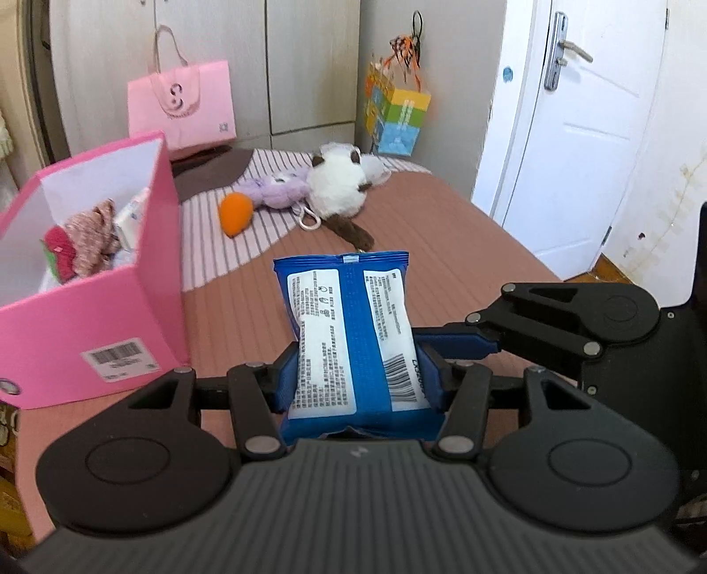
Which has the lower depth value, the pink paper bag at column 181, row 111 or the orange soft ball at column 237, row 212?
A. the pink paper bag
B. the orange soft ball
B
Is the distance from the camera to the white plush at column 338, row 192 smaller than the distance from the camera to the open pink box at column 111, row 318?
A. Yes
B. No
B
At what distance from the camera does the purple plush at column 274, row 190 appear?
A. 371 mm
B. 193 mm
C. 713 mm
A
Distance from camera: which is greater, the white door at column 575, row 133 or the spot at column 623, row 206?
A. the white door at column 575, row 133
B. the spot at column 623, row 206
B
What's the range from the camera to the spot at column 512, row 127?
A. 971 mm
B. 473 mm
C. 331 mm
D. 678 mm
D
If I'm looking through this camera, how far away is the spot at column 350, row 277?
A. 84 mm
B. 184 mm
B
Tell me by how much the spot at column 165, row 243 is farther from the camera than the spot at column 541, row 288.
A. 129 mm
B. 91 mm
B
Of the spot at column 469, row 131 and the spot at column 155, row 147, which has the smaller depth?
A. the spot at column 469, row 131
B. the spot at column 155, row 147
B
